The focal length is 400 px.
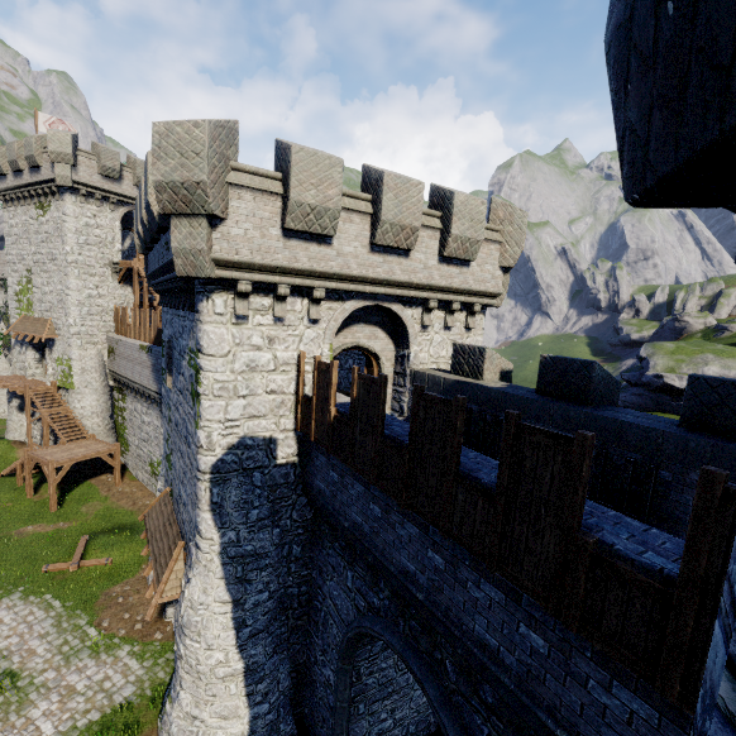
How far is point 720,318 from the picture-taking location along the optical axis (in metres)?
65.5

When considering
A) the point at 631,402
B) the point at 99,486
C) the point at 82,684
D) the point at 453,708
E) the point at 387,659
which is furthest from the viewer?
the point at 631,402

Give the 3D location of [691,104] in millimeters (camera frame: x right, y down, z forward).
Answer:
(951, -777, 1241)

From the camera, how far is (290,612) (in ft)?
40.3

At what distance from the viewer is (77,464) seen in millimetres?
28799

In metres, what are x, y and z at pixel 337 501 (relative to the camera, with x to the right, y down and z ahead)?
(-0.77, 3.28, 9.83)

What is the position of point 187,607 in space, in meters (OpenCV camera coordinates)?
(-4.98, 6.61, 10.88)

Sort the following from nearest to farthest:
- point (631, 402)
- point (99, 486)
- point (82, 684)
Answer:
point (82, 684) → point (99, 486) → point (631, 402)

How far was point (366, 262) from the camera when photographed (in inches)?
446

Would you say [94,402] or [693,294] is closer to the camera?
[94,402]

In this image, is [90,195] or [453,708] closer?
[453,708]

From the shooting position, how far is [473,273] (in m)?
13.5

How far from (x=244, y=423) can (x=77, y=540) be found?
18.5 m

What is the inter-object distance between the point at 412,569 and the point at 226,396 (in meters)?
6.10

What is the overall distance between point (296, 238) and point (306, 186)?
1.23 m

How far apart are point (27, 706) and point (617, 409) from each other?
64.7 feet

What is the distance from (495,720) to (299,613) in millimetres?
7665

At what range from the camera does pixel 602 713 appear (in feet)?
14.8

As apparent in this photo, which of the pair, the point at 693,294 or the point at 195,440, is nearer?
the point at 195,440

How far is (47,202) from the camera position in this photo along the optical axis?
28.2 meters

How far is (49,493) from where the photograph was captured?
2351 cm

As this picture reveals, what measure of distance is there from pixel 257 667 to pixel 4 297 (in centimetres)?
4462

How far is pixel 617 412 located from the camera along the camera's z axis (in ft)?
27.7
